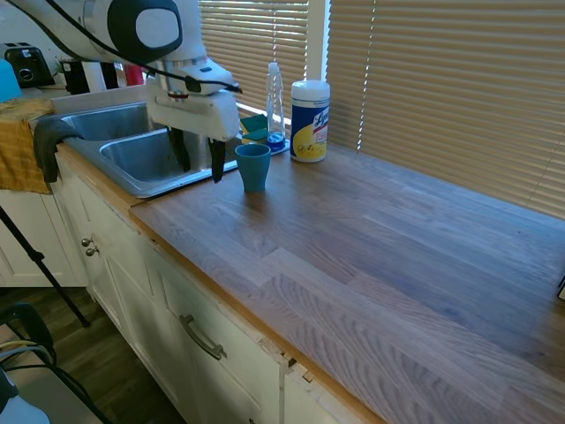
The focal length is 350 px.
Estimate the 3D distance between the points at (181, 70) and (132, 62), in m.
0.083
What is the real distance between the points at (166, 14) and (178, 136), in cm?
23.9
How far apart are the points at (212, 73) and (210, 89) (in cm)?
3.4
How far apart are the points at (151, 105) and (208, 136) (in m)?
0.138
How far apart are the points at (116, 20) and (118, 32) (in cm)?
1.2
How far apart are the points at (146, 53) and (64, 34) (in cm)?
12.1
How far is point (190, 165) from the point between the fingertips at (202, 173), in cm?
4.1
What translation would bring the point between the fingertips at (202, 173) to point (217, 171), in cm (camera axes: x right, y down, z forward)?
3.7, 0.1, -4.1
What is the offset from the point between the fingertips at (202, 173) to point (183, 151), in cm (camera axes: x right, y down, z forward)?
-3.7, -4.2, -0.5
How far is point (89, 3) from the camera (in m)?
0.436
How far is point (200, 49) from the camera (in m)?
0.545
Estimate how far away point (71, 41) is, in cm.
47.6
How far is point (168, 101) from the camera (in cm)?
61.6
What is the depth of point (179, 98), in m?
0.575
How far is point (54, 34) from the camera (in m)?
0.480
